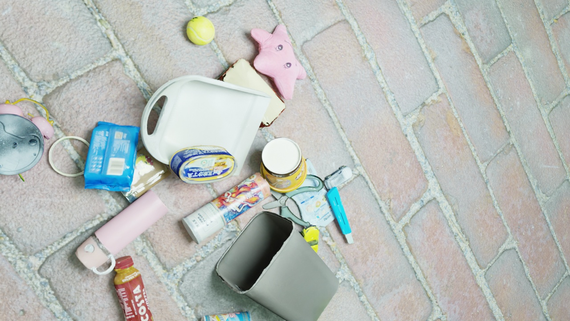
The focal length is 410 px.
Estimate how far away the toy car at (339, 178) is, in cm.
113.7
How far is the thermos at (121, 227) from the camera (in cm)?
87.8
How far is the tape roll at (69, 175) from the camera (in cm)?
86.4
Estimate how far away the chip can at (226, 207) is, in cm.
98.0
